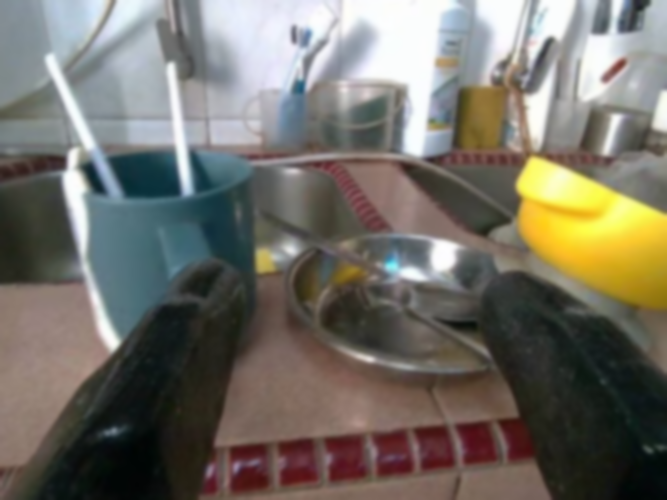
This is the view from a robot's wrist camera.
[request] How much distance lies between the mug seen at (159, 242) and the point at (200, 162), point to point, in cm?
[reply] 8 centimetres.
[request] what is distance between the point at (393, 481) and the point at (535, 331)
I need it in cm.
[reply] 14 centimetres.
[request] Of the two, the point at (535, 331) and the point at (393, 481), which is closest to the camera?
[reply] The point at (535, 331).
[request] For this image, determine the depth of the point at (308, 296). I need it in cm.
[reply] 27 centimetres.
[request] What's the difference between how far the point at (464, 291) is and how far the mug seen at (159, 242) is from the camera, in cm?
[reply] 12 centimetres.
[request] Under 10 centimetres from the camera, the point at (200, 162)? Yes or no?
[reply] No.
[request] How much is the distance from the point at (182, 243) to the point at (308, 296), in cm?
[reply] 11 centimetres.
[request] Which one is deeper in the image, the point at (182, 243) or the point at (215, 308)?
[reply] The point at (182, 243).
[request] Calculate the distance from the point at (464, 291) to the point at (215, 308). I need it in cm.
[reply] 24 centimetres.
